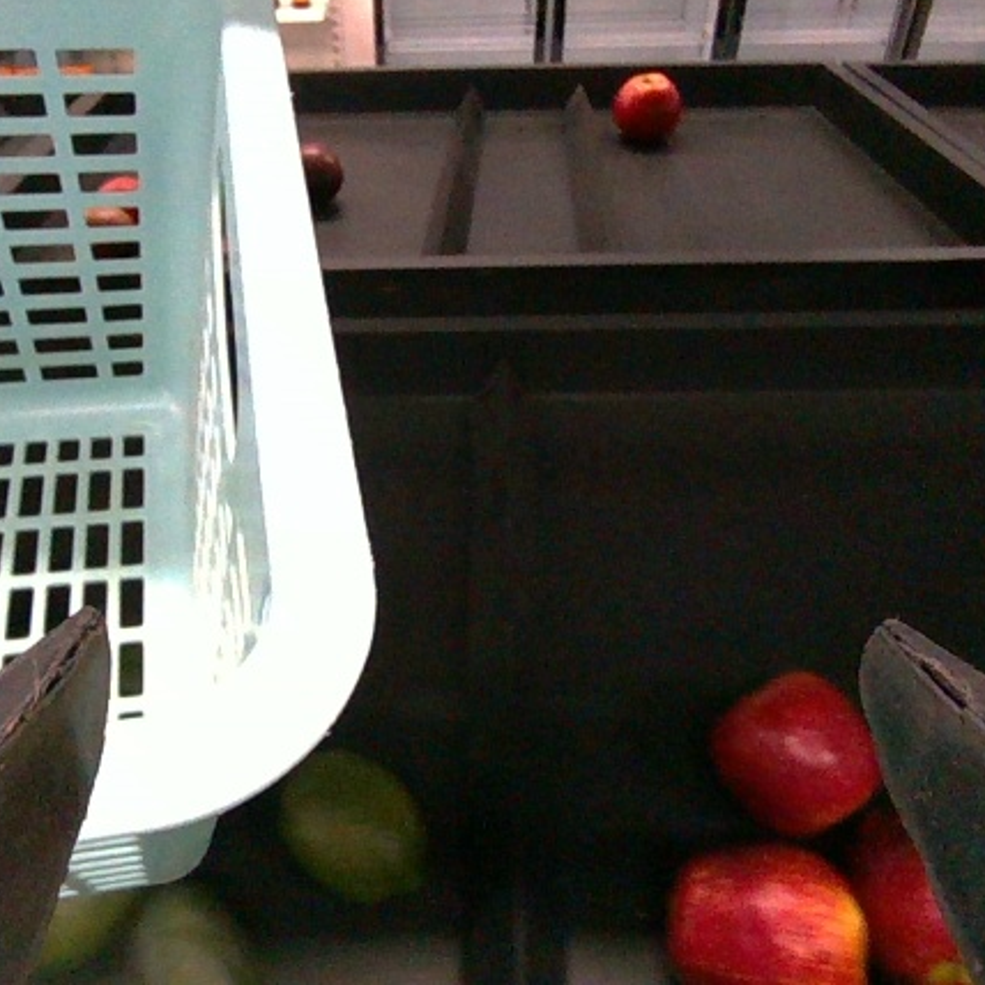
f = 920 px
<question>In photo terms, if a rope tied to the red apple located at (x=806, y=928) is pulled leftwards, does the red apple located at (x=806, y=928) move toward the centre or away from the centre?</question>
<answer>toward the centre</answer>
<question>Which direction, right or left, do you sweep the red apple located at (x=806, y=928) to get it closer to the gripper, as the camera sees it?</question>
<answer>left</answer>
